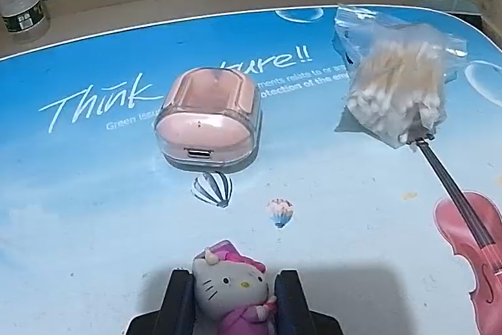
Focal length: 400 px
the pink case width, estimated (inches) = 1.6
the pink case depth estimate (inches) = 6.0
